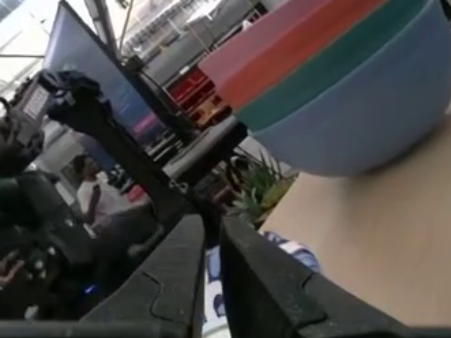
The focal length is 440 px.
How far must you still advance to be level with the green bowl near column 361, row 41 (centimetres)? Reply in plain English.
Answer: To be level with the green bowl near column 361, row 41, the gripper must still advance 15.5 centimetres.
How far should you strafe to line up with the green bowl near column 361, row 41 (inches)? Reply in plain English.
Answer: The arm's lateral step to align the jaws with the green bowl near column 361, row 41 is 3.7 inches right.
